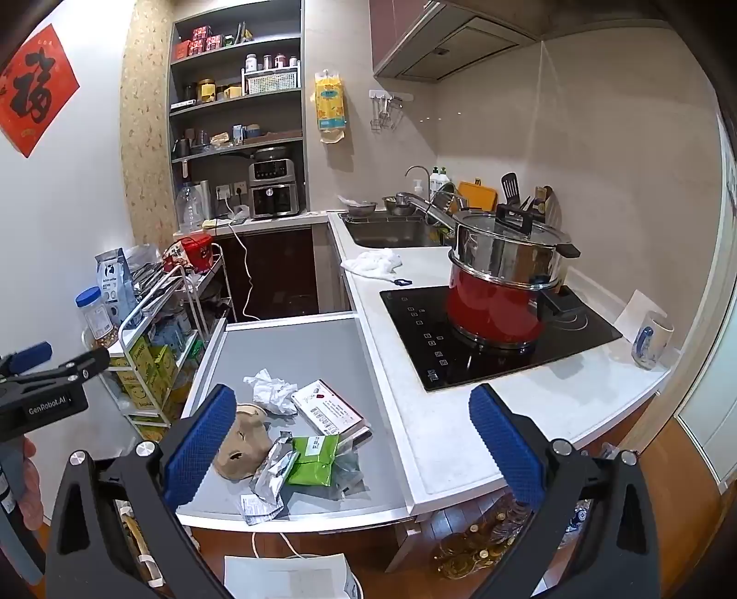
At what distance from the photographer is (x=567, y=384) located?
13.26 inches

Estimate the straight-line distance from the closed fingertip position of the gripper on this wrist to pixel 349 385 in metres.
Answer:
0.425

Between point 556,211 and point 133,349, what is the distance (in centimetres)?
129.9

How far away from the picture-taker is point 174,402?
89.4cm

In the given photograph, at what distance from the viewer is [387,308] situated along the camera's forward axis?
0.553m

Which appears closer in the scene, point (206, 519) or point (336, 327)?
point (206, 519)

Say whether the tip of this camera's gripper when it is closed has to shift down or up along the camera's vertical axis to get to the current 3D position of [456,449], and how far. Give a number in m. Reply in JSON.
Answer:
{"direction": "down", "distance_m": 0.119}

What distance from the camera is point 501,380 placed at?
0.367 metres

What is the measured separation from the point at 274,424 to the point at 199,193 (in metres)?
1.408

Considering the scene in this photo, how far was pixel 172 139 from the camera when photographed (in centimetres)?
112.2

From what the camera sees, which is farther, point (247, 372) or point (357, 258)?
point (357, 258)

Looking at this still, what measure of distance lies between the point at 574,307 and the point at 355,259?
1.821 feet

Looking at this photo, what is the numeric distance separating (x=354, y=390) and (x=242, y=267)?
1.236 m

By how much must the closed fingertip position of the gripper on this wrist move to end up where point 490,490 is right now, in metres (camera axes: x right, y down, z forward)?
(0.147, 0.158, 0.108)

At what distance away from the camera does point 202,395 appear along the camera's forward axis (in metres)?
0.508

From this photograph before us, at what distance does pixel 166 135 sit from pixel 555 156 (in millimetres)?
1763

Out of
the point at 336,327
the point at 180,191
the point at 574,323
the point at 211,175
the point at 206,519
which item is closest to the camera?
the point at 206,519

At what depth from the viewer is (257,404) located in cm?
46.7

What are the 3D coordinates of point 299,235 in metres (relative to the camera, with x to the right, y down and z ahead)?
(-0.308, -0.421, 1.525)

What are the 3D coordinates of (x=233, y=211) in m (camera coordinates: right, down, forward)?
(-0.714, -0.585, 1.489)

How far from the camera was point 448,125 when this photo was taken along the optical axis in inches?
46.43

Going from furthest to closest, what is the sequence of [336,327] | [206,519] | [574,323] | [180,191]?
[180,191]
[336,327]
[574,323]
[206,519]

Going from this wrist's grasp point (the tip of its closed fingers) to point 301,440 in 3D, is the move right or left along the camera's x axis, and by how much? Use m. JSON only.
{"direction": "left", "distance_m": 0.082}

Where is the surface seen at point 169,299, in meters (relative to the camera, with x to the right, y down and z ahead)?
(-0.696, -0.042, 0.905)

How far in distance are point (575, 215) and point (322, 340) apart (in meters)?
0.779

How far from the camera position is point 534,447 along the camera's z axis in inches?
2.70

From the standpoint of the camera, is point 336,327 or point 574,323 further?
point 336,327
